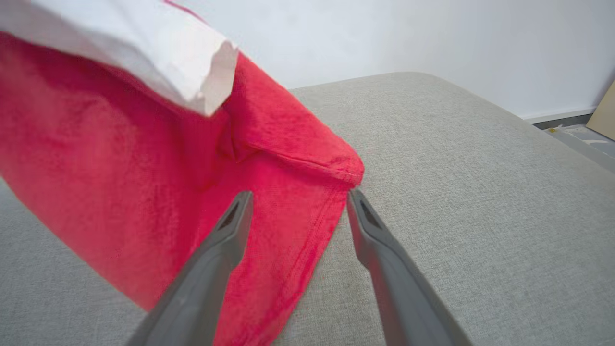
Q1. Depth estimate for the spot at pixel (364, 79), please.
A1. 444 millimetres

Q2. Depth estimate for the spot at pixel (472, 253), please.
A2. 169 millimetres

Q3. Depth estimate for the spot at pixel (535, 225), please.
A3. 178 millimetres

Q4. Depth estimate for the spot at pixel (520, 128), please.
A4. 269 millimetres

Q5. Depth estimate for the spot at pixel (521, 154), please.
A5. 233 millimetres

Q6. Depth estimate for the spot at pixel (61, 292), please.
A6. 174 millimetres

